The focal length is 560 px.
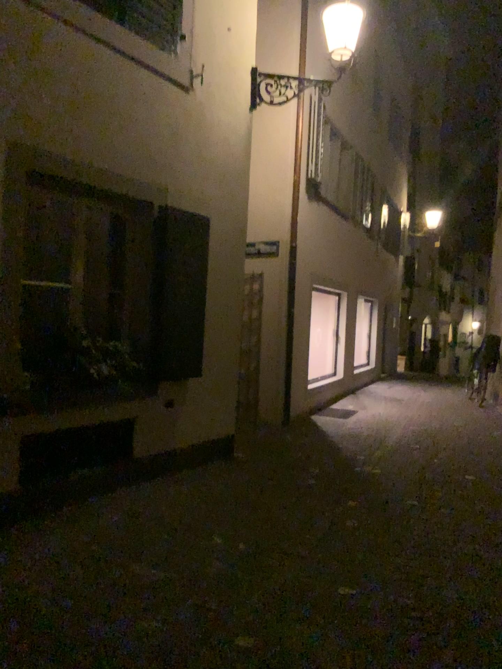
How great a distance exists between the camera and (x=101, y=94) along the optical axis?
428 centimetres

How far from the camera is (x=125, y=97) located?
14.7 feet

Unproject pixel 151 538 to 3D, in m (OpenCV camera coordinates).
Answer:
(-0.65, 1.40, 3.72)

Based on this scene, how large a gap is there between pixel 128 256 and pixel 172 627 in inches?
117

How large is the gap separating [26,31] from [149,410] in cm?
300

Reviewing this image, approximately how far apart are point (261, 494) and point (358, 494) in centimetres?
84

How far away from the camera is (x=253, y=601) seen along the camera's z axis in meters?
3.11

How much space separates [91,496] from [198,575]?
1.36 m

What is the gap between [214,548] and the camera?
3682 mm

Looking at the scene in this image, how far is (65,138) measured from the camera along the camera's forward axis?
4.03 meters

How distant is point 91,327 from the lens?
4227mm

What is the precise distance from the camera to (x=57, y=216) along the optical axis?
13.6 feet

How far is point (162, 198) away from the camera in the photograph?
4914 mm

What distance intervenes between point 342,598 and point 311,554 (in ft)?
1.84

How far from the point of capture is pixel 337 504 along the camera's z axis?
459cm

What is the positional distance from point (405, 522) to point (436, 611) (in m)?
1.22

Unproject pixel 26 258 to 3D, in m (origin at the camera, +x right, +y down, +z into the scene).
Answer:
(-1.53, -0.47, 3.84)

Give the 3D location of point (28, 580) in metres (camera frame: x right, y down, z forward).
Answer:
(-1.21, 1.39, 3.07)
